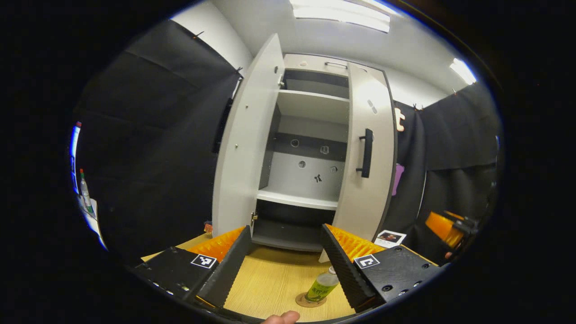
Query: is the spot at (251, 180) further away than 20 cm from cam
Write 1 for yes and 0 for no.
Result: 1
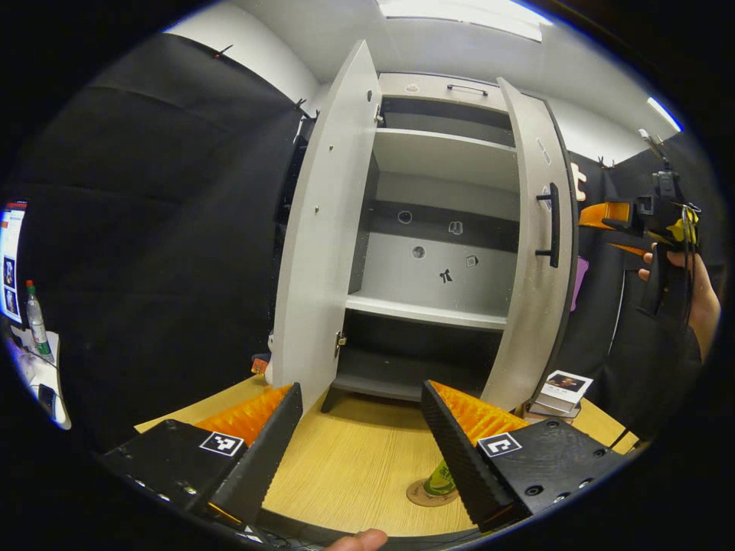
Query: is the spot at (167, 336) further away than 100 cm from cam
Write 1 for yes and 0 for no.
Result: 0
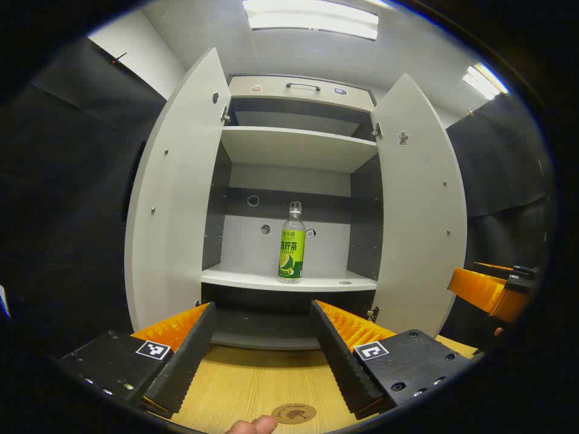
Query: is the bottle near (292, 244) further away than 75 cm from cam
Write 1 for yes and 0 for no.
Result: 0
